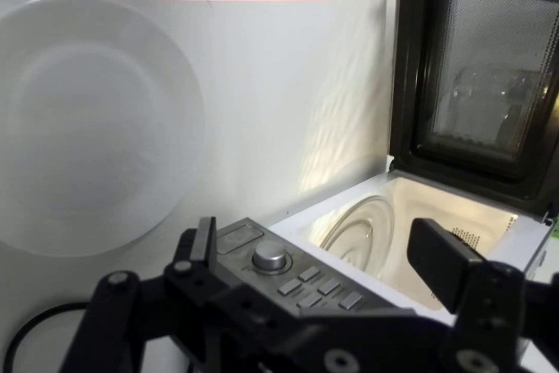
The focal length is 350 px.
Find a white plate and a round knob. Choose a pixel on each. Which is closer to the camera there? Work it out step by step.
White plate: pixel (71, 130), depth ~ 26.1 cm
Round knob: pixel (270, 255), depth ~ 33.1 cm
Depths: 26.1 < 33.1
Answer: white plate
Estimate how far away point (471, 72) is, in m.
0.478
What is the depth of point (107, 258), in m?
0.320
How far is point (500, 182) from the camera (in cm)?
51.3
